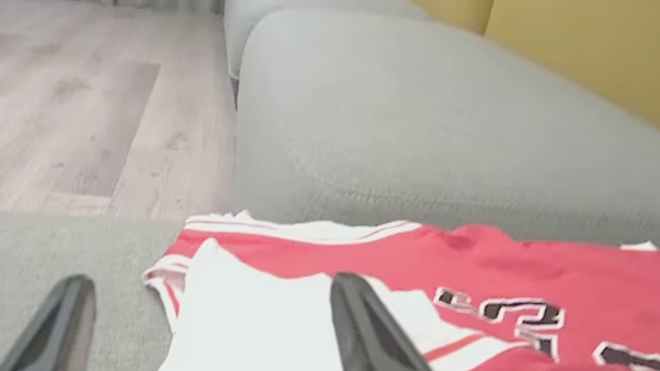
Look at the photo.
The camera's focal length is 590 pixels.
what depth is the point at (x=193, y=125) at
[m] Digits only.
1.661

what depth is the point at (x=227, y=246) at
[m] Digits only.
0.339

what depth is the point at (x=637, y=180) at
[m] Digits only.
0.667

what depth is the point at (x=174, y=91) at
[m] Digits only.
1.920

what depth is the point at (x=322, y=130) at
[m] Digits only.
0.671

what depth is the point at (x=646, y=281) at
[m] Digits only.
0.384

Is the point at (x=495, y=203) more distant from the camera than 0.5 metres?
Yes.

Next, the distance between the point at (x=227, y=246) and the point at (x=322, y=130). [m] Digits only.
0.349

